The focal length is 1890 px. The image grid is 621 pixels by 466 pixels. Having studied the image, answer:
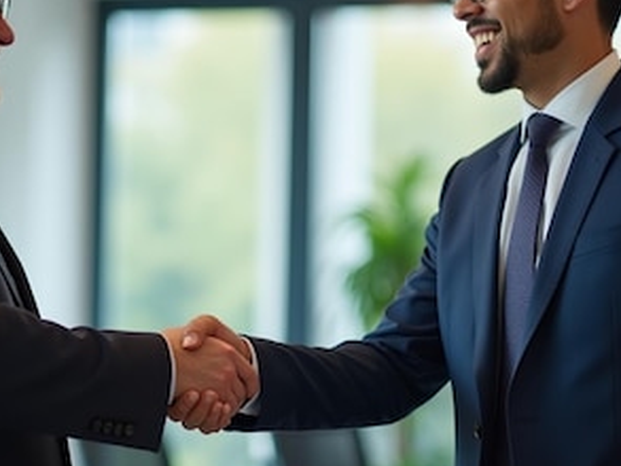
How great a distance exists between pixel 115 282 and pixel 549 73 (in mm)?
6913

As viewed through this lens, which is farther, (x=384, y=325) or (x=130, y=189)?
(x=130, y=189)

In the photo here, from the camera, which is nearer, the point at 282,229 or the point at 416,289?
the point at 416,289

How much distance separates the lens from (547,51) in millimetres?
3192

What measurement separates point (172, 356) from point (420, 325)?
27.3 inches

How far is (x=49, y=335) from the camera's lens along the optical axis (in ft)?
8.85

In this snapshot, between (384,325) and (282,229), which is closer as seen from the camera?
(384,325)

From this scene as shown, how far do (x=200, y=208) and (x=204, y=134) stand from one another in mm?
388

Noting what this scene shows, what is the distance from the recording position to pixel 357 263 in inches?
368

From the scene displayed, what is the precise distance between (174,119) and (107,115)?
1.19 feet

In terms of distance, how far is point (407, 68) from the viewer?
947 cm

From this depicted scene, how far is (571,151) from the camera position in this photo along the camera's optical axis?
3.15 meters

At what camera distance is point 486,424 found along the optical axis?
3.07 meters

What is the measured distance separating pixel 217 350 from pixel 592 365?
0.62 metres

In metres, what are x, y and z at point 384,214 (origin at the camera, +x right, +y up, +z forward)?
(0.36, 0.09, 9.18)

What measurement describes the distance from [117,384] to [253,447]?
6963 millimetres

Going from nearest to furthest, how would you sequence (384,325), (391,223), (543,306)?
1. (543,306)
2. (384,325)
3. (391,223)

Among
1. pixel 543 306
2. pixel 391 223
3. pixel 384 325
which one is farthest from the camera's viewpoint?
pixel 391 223

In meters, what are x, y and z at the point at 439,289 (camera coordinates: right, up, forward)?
(0.22, -0.10, 3.32)

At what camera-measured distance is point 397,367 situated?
3503 millimetres

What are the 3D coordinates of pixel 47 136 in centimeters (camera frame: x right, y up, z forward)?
(-130, 48, 935)

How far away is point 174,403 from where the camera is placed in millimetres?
3053

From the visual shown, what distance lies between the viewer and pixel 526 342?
9.83ft
